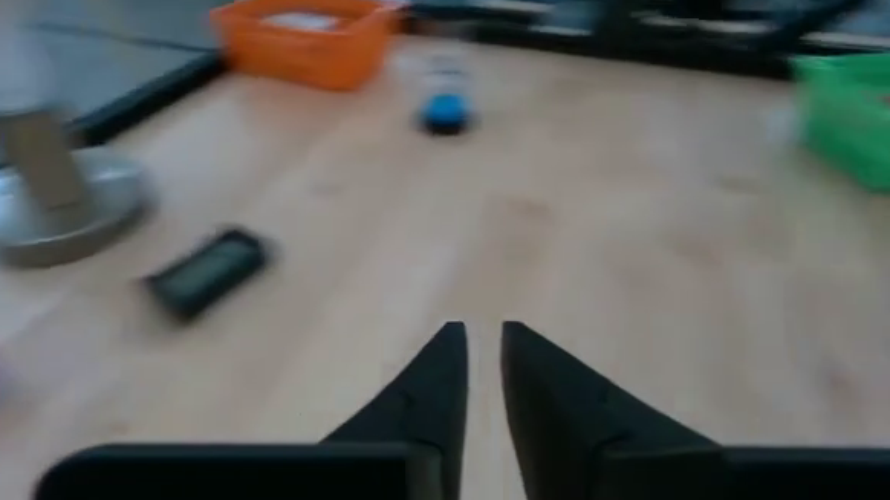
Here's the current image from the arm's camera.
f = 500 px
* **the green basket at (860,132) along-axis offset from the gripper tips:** 24.7 centimeters
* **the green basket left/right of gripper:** right
